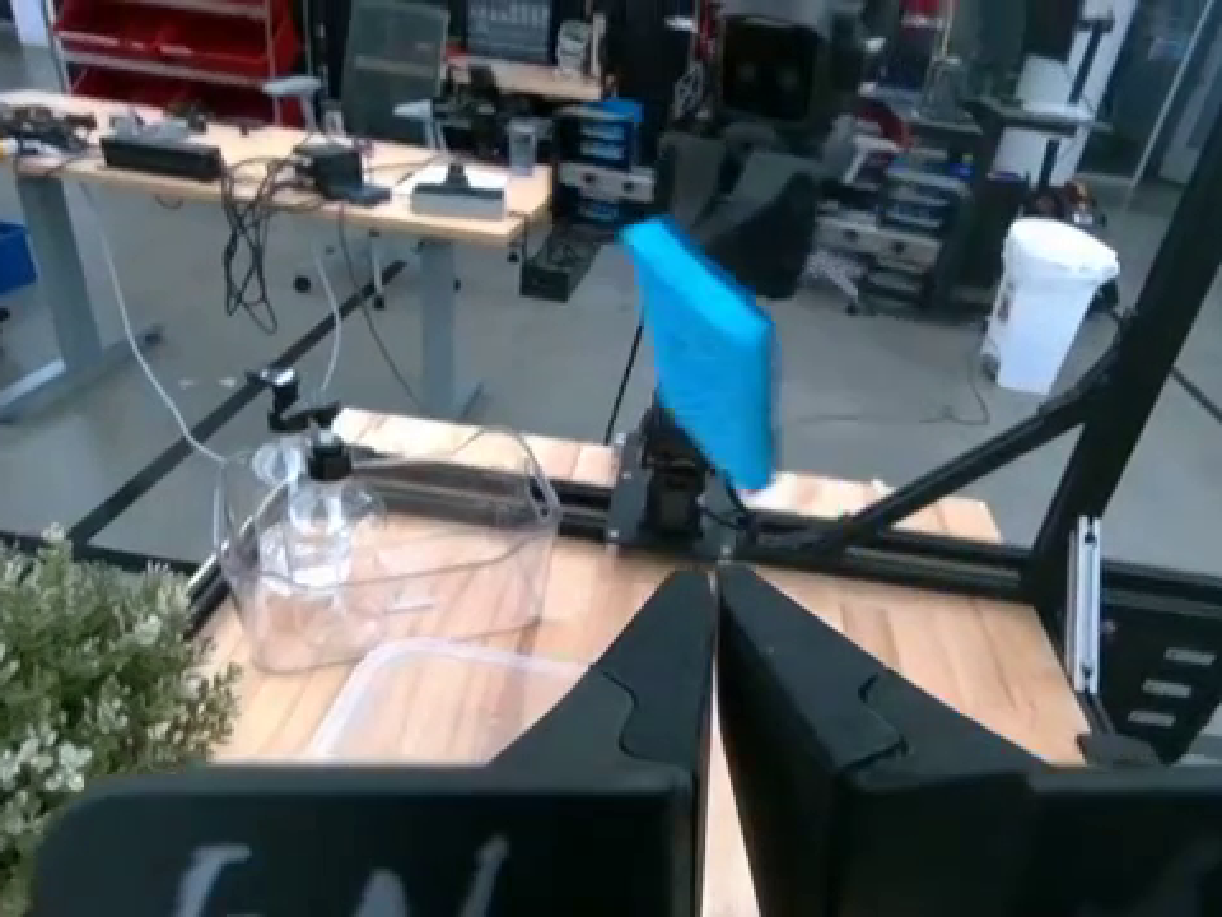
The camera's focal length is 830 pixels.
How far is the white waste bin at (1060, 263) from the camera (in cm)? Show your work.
True span ≈ 65.4 cm
Edges: (998, 380), (1075, 227)
Apparent span = √((1075 − 998)² + (380 − 227)²) = 171 px
Depth = focal length × true span ÷ apparent span = 830 × 65.4 ÷ 171 = 317.4 cm
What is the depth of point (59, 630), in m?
0.384
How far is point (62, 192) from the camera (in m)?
2.410
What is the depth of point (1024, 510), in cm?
250.9
